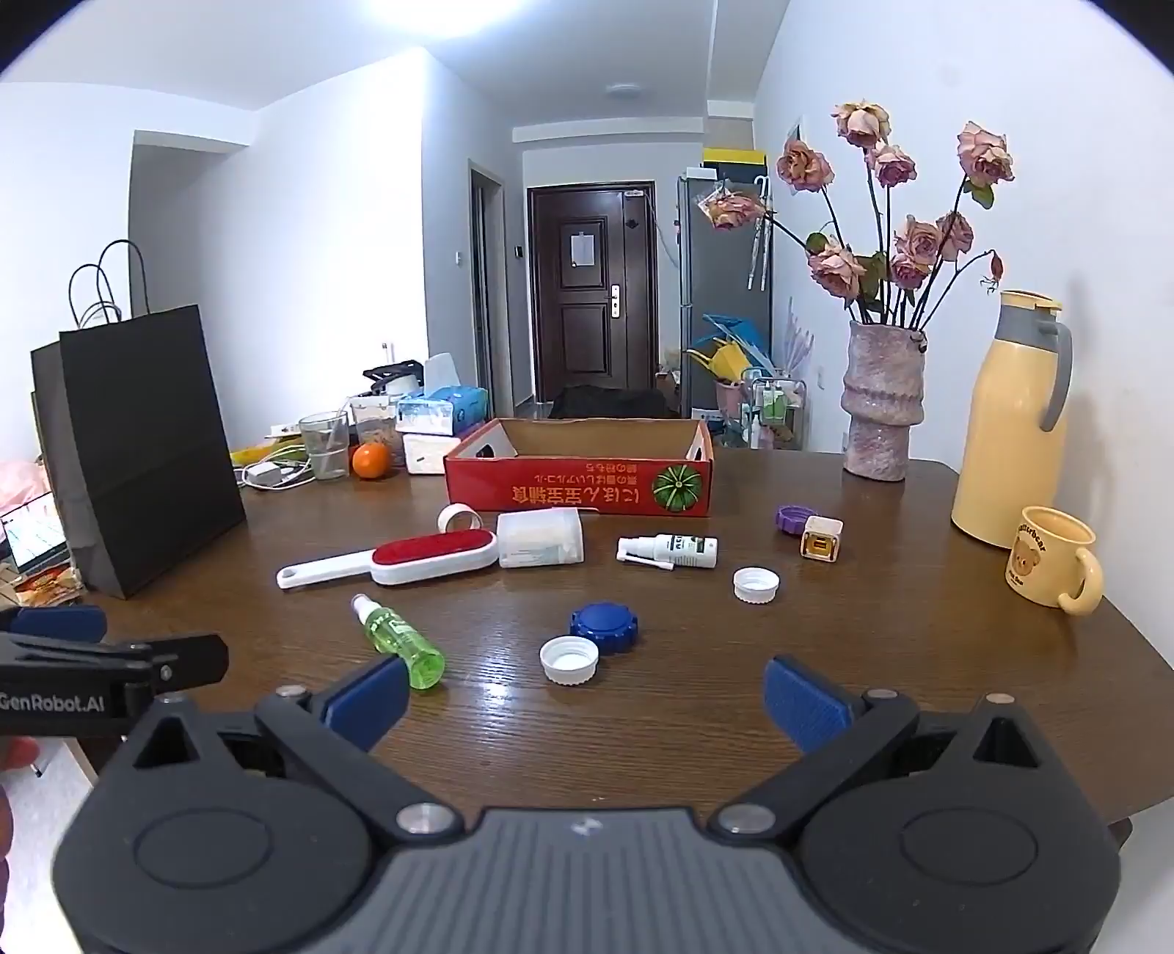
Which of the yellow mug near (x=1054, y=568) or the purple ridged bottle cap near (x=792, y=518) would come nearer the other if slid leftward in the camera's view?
the yellow mug
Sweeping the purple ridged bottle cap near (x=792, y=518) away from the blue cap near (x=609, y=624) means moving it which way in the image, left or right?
right
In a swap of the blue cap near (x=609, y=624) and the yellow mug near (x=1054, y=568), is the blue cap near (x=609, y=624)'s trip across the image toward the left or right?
right
